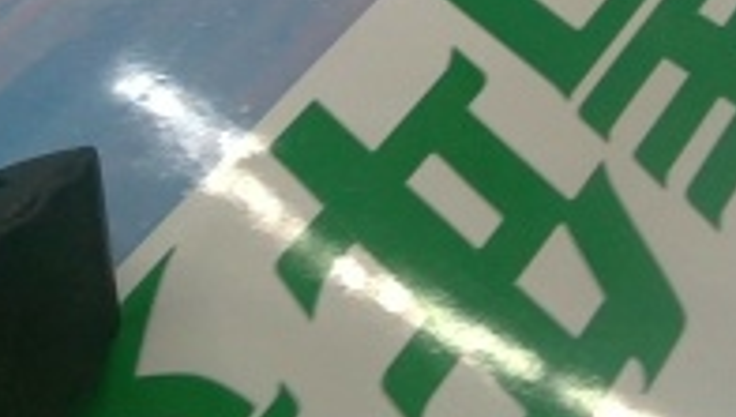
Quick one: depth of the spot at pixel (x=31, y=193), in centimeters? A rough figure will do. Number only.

8

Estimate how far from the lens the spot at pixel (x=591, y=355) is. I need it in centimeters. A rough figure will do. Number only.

9

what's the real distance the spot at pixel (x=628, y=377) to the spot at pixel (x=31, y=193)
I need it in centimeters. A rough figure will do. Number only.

6

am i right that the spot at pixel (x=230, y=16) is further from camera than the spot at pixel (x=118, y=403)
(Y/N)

Y

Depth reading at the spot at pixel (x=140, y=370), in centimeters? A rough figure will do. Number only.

10

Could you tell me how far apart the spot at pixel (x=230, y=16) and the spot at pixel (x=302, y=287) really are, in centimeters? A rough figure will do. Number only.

4

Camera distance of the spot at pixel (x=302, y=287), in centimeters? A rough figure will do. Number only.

10

